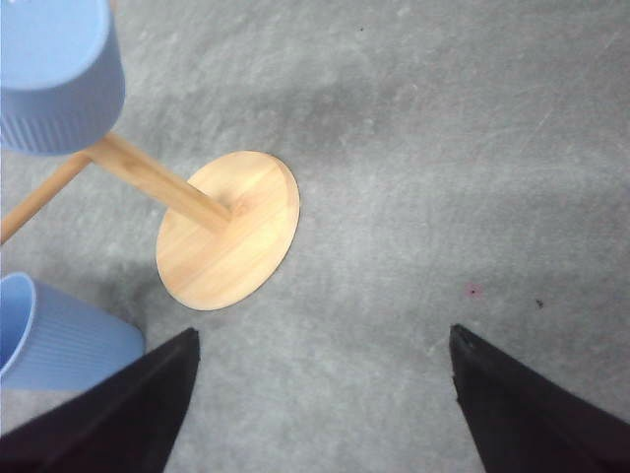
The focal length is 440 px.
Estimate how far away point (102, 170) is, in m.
0.54
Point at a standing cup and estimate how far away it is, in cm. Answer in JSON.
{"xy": [60, 339], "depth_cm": 31.4}
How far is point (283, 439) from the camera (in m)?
0.29
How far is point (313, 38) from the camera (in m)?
0.45
